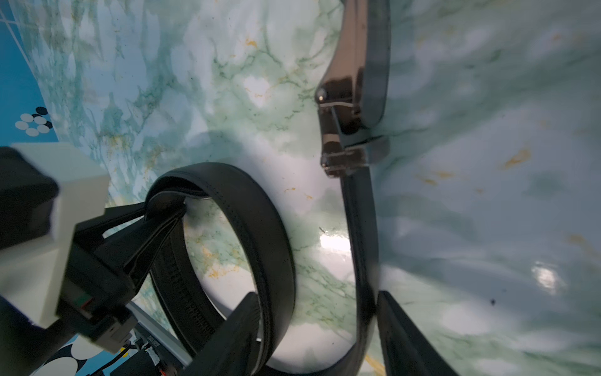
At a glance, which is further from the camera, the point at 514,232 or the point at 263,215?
the point at 263,215

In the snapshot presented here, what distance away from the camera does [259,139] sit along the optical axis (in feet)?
0.450

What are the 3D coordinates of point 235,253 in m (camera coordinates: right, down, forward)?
(-0.064, 0.055, 0.180)

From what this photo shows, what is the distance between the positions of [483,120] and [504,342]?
0.295 feet

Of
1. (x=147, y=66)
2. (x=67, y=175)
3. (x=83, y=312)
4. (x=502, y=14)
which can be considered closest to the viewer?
(x=502, y=14)

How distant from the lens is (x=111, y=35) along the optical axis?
20.8 cm

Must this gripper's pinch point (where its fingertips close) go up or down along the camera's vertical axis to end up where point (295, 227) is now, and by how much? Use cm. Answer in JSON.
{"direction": "up", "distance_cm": 2.4}

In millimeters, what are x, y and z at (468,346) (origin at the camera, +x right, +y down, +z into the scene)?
(74, 72, 99)

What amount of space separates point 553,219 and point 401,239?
0.053 m

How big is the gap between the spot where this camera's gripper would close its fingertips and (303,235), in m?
0.046

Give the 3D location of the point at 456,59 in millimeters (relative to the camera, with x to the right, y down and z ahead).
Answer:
(55, -44, 79)

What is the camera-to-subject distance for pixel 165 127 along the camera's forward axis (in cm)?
19.2

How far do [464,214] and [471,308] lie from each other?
0.042m

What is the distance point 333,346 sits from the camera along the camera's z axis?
14.5 cm

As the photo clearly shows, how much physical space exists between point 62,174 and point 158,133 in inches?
4.53

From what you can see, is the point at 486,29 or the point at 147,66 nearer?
the point at 486,29

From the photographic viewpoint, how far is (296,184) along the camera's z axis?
13.0cm

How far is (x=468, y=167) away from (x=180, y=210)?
21.9 cm

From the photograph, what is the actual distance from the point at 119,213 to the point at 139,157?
0.081 meters

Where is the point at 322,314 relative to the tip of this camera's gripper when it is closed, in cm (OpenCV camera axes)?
(0.8, 3.2, 4.9)

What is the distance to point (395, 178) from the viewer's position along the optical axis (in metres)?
0.100

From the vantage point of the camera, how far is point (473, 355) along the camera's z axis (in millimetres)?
99

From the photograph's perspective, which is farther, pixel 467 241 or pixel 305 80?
pixel 305 80

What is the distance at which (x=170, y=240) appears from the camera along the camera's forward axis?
0.715ft

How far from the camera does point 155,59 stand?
177 millimetres

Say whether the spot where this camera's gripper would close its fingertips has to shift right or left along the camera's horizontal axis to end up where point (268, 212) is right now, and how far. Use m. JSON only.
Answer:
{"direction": "left", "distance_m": 0.028}

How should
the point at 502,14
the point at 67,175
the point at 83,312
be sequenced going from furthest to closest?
the point at 83,312 > the point at 67,175 > the point at 502,14
